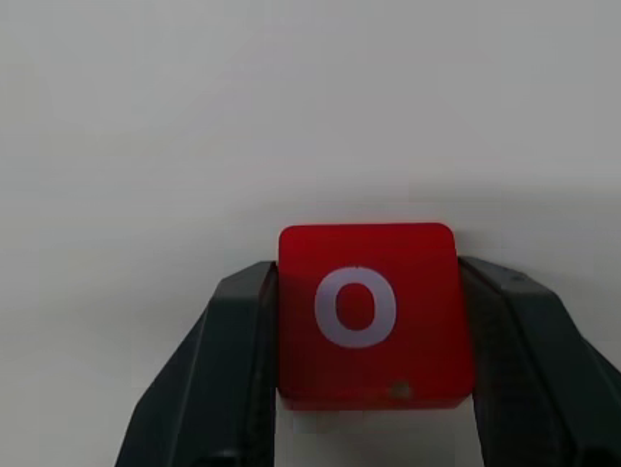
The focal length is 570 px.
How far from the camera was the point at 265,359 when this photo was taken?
0.229 ft

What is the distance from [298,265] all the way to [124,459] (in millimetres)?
44

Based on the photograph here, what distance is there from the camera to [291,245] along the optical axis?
97 millimetres

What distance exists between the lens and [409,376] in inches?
3.50

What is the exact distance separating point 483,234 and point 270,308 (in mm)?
53

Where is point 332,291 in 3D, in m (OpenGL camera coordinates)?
(0.004, -0.009, -0.094)

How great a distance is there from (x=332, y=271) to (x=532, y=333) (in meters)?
0.035

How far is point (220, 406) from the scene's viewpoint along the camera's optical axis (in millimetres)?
62

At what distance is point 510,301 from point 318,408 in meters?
0.036

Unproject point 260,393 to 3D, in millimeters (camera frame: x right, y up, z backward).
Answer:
(-6, -19, -66)

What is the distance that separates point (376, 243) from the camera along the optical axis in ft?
0.317

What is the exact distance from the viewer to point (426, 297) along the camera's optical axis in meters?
0.093

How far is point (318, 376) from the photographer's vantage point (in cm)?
8.9

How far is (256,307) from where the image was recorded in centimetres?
7.5

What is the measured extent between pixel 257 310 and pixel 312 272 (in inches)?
0.85

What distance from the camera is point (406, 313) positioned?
9.2 centimetres

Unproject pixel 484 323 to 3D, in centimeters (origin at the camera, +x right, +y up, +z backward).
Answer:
(2.5, -1.3, -8.2)
